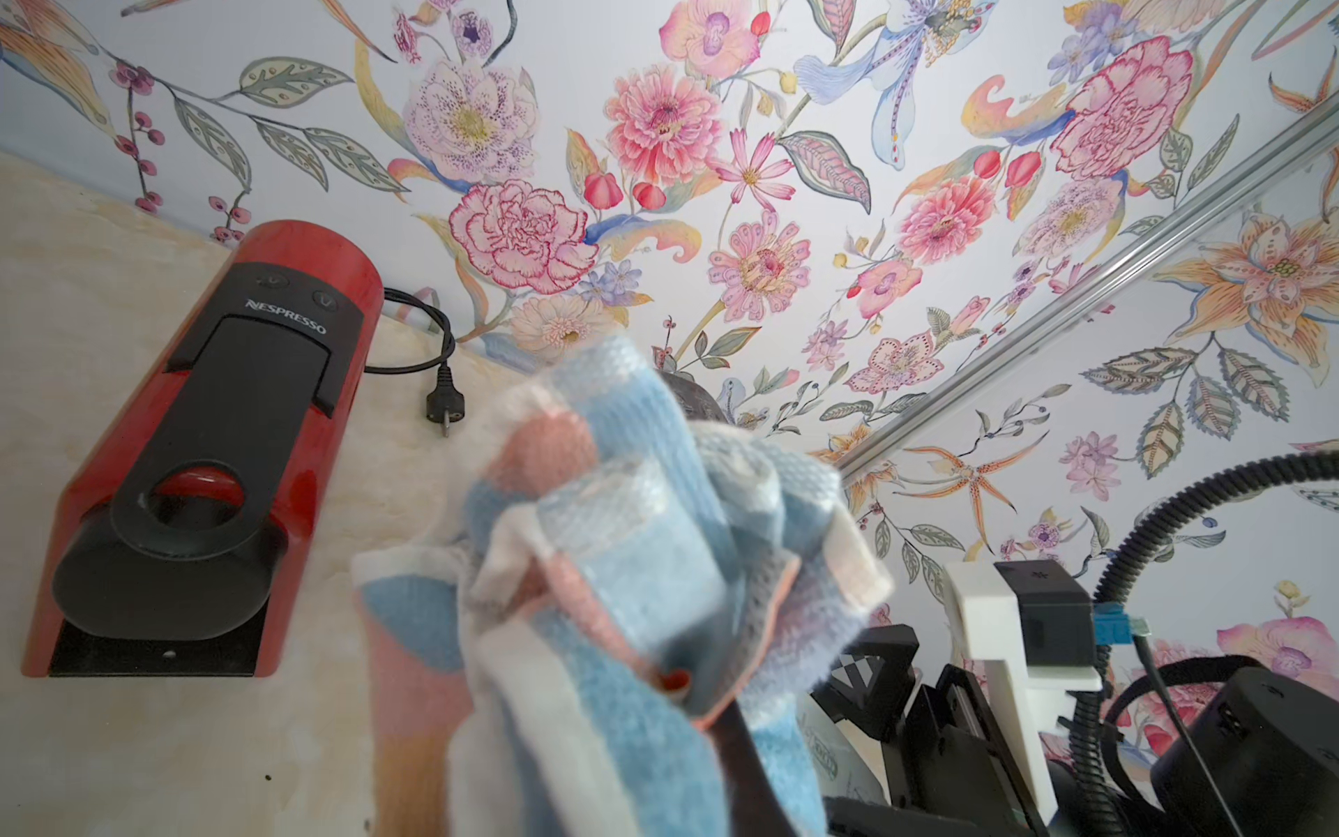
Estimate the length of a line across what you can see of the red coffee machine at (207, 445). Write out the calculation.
True size ≈ 25.3 cm
Opposite edges: (141, 674), (273, 222)
Apparent size = √((273 - 141)² + (674 - 222)²) = 471 px
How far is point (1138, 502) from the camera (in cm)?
64.8
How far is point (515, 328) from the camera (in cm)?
61.8
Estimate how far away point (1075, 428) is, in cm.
72.9
